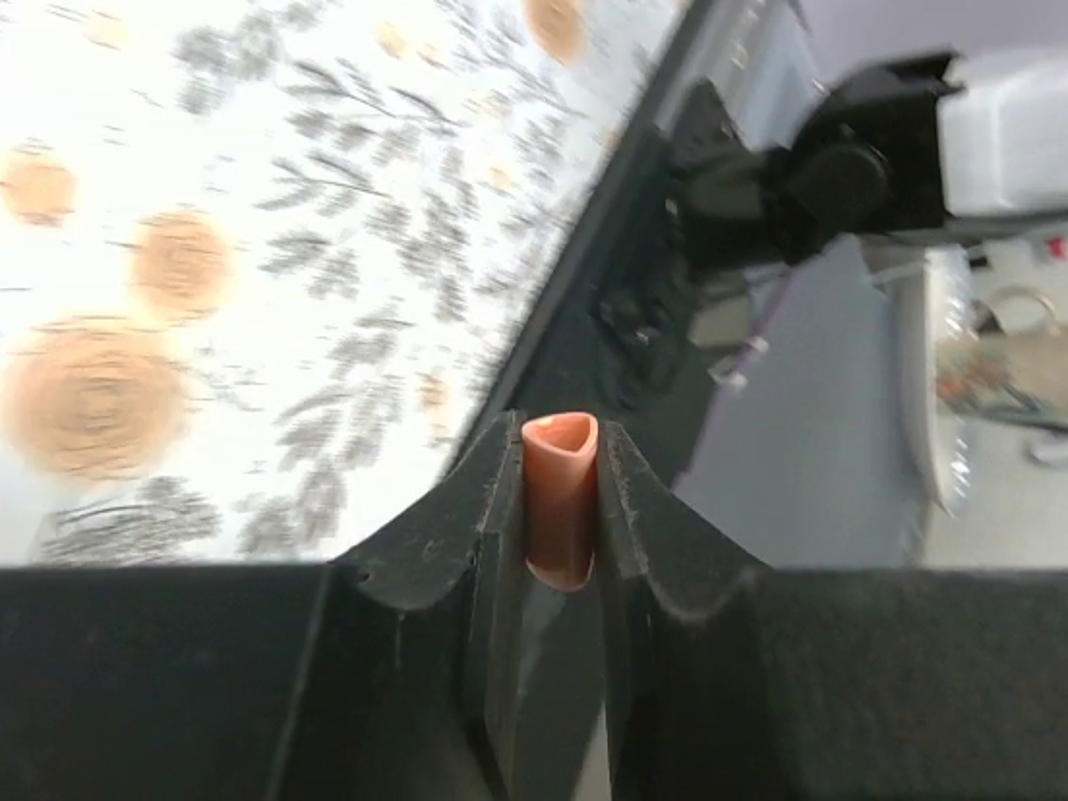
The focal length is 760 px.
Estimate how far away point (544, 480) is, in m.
0.12
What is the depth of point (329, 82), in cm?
25.4
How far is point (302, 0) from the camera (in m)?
0.25
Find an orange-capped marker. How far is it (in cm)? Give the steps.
Pixel: (558, 442)
Edges: (560, 415), (560, 589)
Size in pixels = 589 - 415 = 174 px
Actual size ≈ 2.9 cm
Depth = focal length × actual size / size in pixels = 760 × 2.9 / 174 = 12.7 cm
